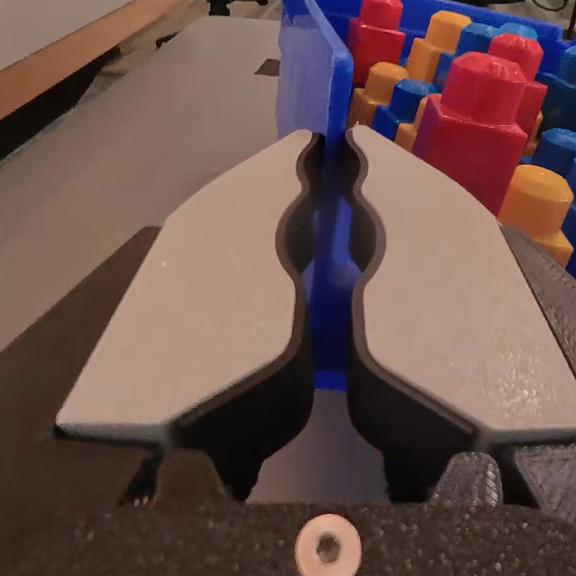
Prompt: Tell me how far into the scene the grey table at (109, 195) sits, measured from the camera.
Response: 369 mm

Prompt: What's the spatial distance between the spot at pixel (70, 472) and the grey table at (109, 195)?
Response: 328 mm

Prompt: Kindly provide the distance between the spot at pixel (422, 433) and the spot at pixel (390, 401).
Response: 5 mm

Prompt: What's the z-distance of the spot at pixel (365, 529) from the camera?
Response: 56 mm

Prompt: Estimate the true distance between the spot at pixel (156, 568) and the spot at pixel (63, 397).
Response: 26 mm

